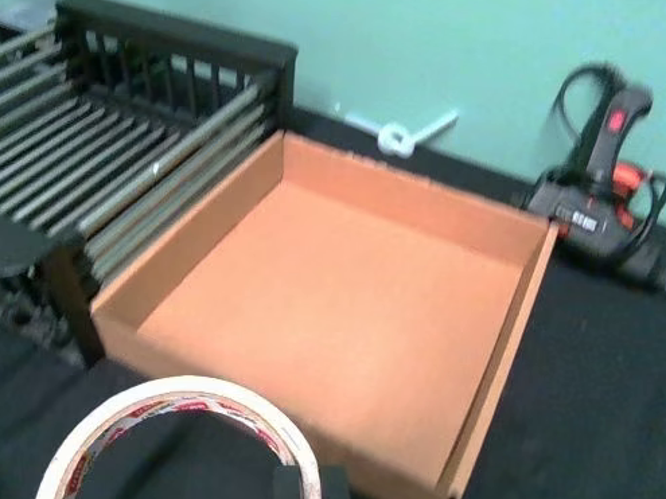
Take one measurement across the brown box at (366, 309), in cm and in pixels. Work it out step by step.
Physical size: about 20.1 cm
Endpoints: (188, 212), (502, 383)
Size in the image = sqrt((502 - 188)^2 + (383 - 212)^2) = 358 px
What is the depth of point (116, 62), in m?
0.46
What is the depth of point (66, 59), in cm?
44.0
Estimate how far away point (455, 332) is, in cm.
31.5
